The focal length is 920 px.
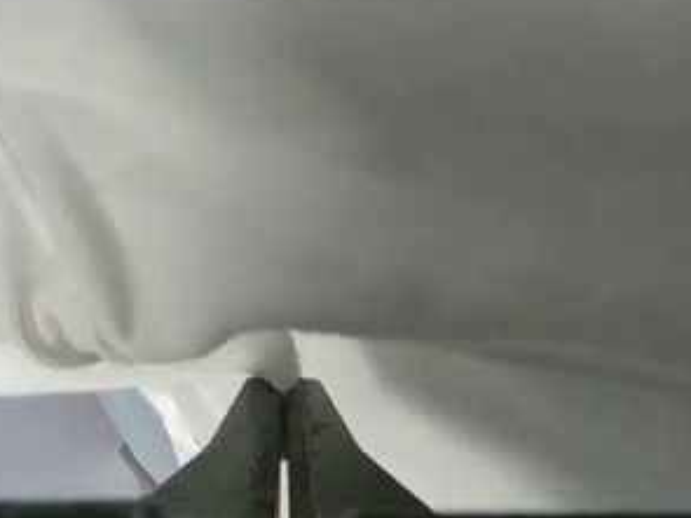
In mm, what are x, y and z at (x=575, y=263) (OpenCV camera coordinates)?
(34, 1, 136)

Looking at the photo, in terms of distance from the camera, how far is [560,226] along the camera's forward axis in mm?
136

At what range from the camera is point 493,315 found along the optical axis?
0.492 ft

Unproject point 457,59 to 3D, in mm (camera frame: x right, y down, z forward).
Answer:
(16, -29, 135)

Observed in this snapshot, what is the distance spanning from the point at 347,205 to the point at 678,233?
6.3 centimetres

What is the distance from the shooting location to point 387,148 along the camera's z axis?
6.09 inches

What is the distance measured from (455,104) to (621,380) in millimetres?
49

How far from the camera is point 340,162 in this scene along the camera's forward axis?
0.163 meters

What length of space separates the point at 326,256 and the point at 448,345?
1.22 inches

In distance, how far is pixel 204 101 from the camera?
0.613 feet

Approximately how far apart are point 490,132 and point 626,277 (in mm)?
29

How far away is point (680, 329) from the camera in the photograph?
12.6 centimetres

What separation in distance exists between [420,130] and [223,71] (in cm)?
5.0

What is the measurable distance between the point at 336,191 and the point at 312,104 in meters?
0.017

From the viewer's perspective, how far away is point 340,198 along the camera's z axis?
0.167 m

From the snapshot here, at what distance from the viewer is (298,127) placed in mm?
167

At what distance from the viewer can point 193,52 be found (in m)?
0.182

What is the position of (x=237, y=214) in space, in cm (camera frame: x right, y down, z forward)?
(-2.3, -0.9, 18.8)
